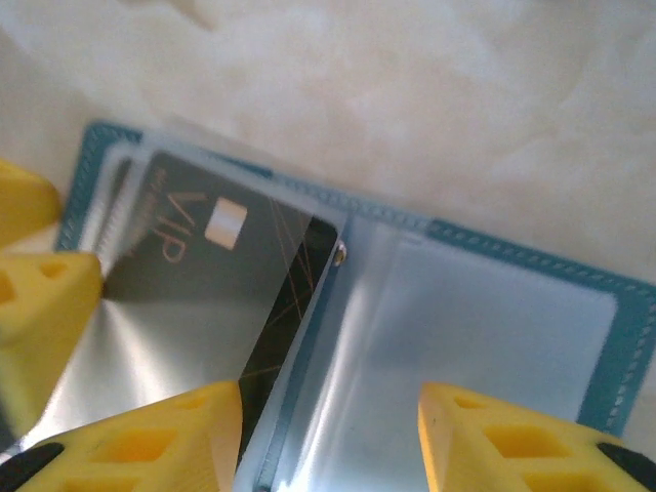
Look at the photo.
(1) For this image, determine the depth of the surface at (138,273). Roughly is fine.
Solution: About 4 inches.
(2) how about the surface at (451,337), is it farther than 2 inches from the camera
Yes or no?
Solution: Yes.
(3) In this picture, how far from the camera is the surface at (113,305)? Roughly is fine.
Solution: About 4 inches.
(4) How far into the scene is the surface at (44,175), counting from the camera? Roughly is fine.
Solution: About 5 inches.
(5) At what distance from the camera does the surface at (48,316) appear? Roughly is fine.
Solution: About 3 inches.
